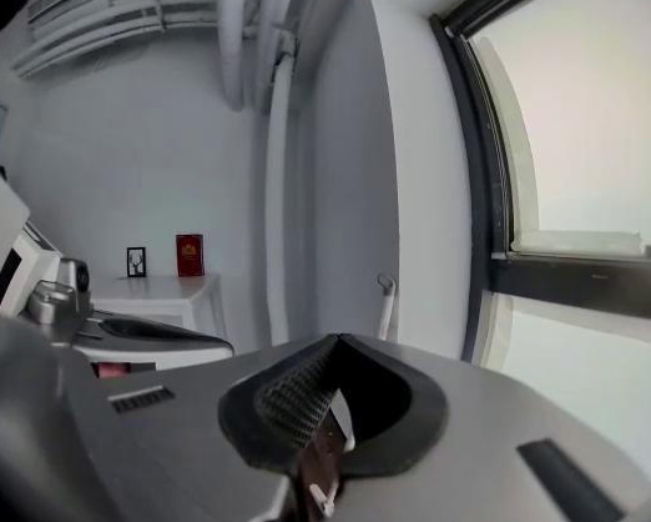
Q1. Give me the depth of point column 248, row 217.
A1. 1263 millimeters

Q2. Find the distance between point column 349, row 214 and the camera.
A2. 527 millimeters

Q3. Looking from the camera, how much further away is point column 222, row 104 than point column 493, row 166?
A3. 770 millimeters

Q4. What's the distance to point column 380, row 257 from the camera position?
A4. 381 millimeters

Q5. Which is closer: point column 201, row 131, point column 491, row 350?
A5. point column 491, row 350

Q6. How far apart, point to point, are point column 491, row 350 and point column 201, row 131?
A6. 1986 millimeters

